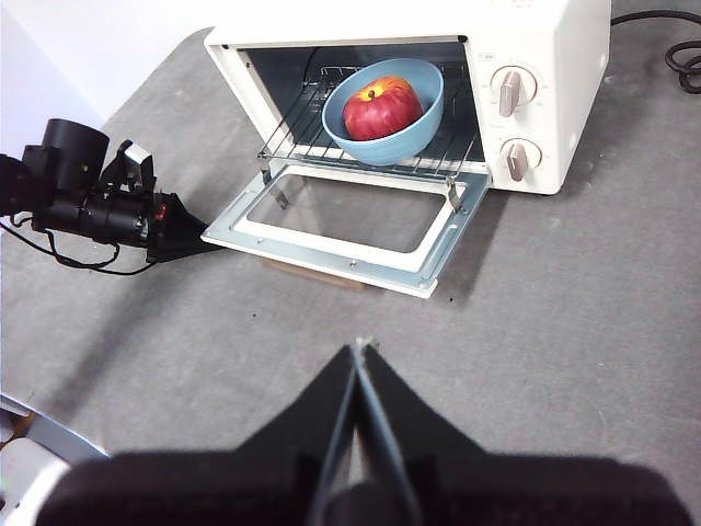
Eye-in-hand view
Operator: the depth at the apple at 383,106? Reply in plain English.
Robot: Depth: 44.5 centimetres.
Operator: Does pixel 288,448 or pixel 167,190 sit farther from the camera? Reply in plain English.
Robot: I'd go with pixel 167,190.
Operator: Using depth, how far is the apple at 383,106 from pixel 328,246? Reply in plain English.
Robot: About 14.3 centimetres.
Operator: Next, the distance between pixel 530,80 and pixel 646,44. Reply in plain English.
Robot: About 32.1 centimetres apart.
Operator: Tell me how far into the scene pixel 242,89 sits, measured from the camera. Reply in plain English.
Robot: Approximately 55.9 centimetres.
